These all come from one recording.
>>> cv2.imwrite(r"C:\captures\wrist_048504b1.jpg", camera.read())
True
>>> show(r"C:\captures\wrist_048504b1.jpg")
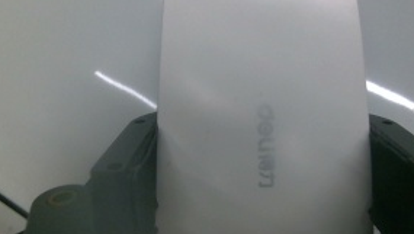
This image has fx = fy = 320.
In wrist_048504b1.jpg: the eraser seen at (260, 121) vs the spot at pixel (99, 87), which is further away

the spot at pixel (99, 87)

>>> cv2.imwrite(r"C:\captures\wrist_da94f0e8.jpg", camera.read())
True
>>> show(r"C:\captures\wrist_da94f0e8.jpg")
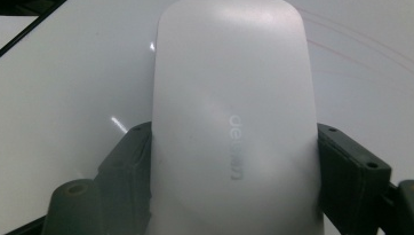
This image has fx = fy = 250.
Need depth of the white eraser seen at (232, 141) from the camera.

85 mm

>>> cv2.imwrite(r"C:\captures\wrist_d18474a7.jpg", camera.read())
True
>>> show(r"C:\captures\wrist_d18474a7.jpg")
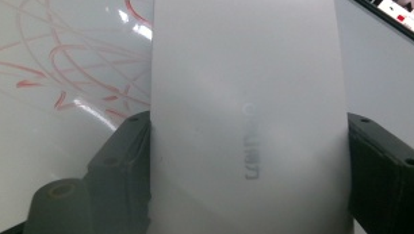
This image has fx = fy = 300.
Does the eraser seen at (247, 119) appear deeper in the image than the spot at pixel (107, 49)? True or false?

false

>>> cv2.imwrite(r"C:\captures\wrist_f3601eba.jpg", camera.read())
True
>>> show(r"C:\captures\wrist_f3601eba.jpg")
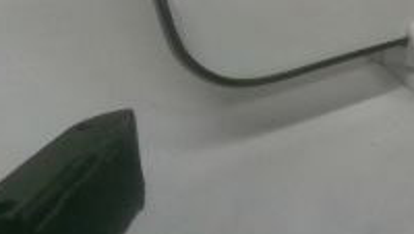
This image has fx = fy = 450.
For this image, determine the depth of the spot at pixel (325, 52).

188 mm

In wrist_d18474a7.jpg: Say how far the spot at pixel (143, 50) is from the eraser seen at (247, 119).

63 mm

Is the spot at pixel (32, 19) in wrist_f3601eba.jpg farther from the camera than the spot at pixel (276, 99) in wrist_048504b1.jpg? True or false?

true

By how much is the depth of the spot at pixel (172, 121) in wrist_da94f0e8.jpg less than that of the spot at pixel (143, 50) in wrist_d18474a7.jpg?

38 mm

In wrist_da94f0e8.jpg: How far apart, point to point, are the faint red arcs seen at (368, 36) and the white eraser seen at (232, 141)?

100 mm

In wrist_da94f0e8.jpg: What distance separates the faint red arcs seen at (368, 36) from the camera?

129 mm

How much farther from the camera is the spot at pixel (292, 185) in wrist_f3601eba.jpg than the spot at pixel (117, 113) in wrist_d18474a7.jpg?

66 mm

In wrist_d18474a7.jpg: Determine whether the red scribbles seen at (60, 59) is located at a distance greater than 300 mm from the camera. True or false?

false

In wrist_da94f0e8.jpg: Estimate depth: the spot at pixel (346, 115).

120 mm

